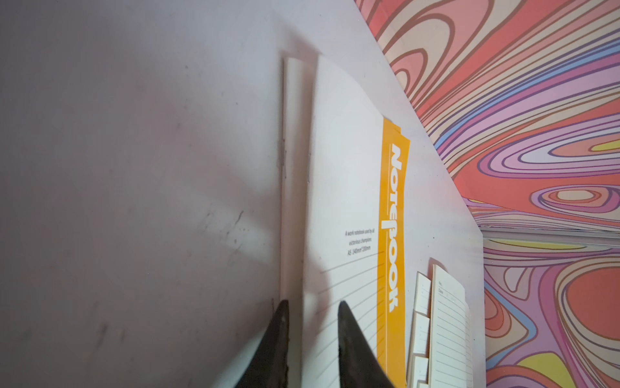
sideways and up-down fingertip shift to the page seen at <449, 368>: 18.1 cm to the right, then 23.6 cm down.
left-right and up-down from the gripper's centerline to the yellow-and-white softcover notebook seen at <360, 146>: 3.4 cm to the right, then 4.6 cm up.
forward gap from the gripper tips along the approach axis to the yellow-and-white softcover notebook seen at <360, 146>: 8.4 cm.
the page seen at <449, 368> forward separation from the gripper tips along the approach axis: 9.3 cm.
